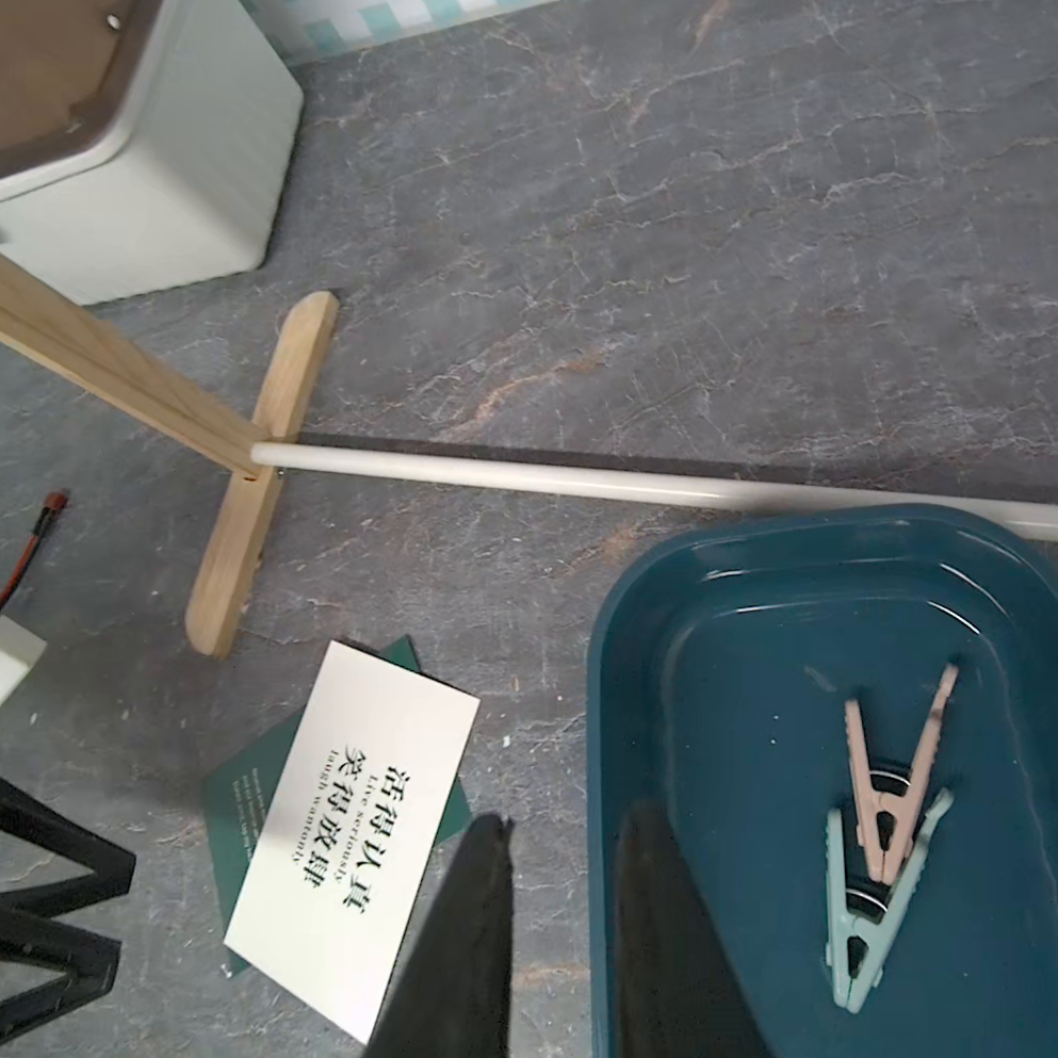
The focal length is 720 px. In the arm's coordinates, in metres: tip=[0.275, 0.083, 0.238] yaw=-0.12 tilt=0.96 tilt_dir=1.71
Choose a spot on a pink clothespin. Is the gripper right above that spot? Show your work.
Pink clothespin: at (874, 804)
Going straight down, the gripper lands at: (764, 850)
Gap right in the image ≈ 0.042 m
Gap up in the image ≈ 0.015 m
Image right, in the arm's axes = (cos(yaw), sin(yaw)) = (cos(-0.12), sin(-0.12)) = (0.993, -0.120)
Image up, in the arm's axes = (-sin(yaw), cos(yaw)) = (0.120, 0.993)
Move = gap right × image right + gap up × image up = 0.042 × (0.993, -0.120) + 0.015 × (0.120, 0.993) = (0.044, 0.010) m
Goal = tip + move = (0.275, 0.083) + (0.044, 0.010) = (0.319, 0.093) m
Distance to move = √(0.044² + 0.010²) = 0.045 m
Lined up (within 0.02 m)? 0.045 ≥ 0.02, so no
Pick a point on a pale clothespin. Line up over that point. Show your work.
Pale clothespin: at (852, 924)
Going straight down, the gripper lands at: (764, 850)
Gap right in the image ≈ 0.029 m
Gap up in the image ≈ -0.022 m
Image right, in the arm's axes = (cos(yaw), sin(yaw)) = (cos(-0.12), sin(-0.12)) = (0.993, -0.120)
Image up, in the arm's axes = (-sin(yaw), cos(yaw)) = (0.120, 0.993)
Move = gap right × image right + gap up × image up = 0.029 × (0.993, -0.120) + (-0.022) × (0.120, 0.993) = (0.026, -0.025) m
Goal = tip + move = (0.275, 0.083) + (0.026, -0.025) = (0.301, 0.058) m
Distance to move = √(0.026² + (-0.025)²) = 0.036 m
Lined up before the move (within 0.02 m)? 0.036 ≥ 0.02, so no
